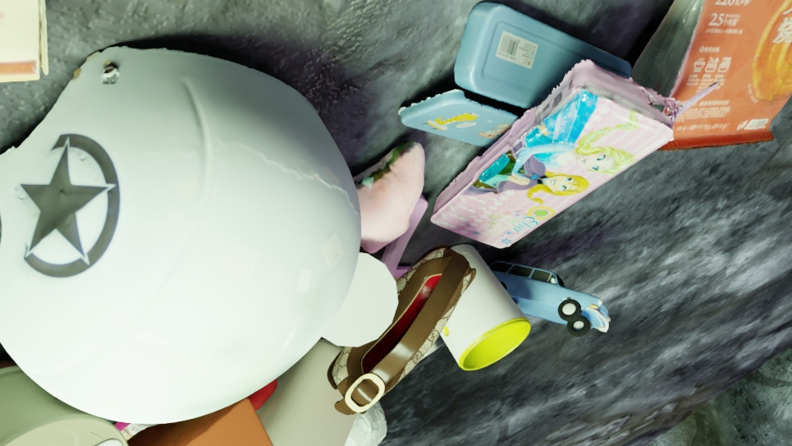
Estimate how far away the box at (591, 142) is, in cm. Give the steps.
Endpoints: (430, 219), (716, 85)
Real size ≈ 25.5 cm
Size in the image = √((716 − 430)² + (219 − 85)²) = 316 px
Focal length ≈ 750 px
Distance = focal length × real size / size in the image = 750 × 25.5 / 316 = 60.5 cm
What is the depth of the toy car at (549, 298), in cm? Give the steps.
Endpoints: (491, 269), (610, 321)
Real size ≈ 14.2 cm
Size in the image = √((610 − 491)² + (321 − 269)²) = 130 px
Distance = focal length × real size / size in the image = 750 × 14.2 / 130 = 81.9 cm
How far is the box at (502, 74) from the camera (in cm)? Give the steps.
Endpoints: (473, 6), (628, 77)
Real size ≈ 13.5 cm
Size in the image = √((628 − 473)² + (77 − 6)²) = 170 px
Distance = focal length × real size / size in the image = 750 × 13.5 / 170 = 59.6 cm
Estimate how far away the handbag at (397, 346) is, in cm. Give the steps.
Endpoints: (462, 255), (337, 410)
Real size ≈ 16.8 cm
Size in the image = √((462 − 337)² + (410 − 255)²) = 199 px
Distance = focal length × real size / size in the image = 750 × 16.8 / 199 = 63.3 cm
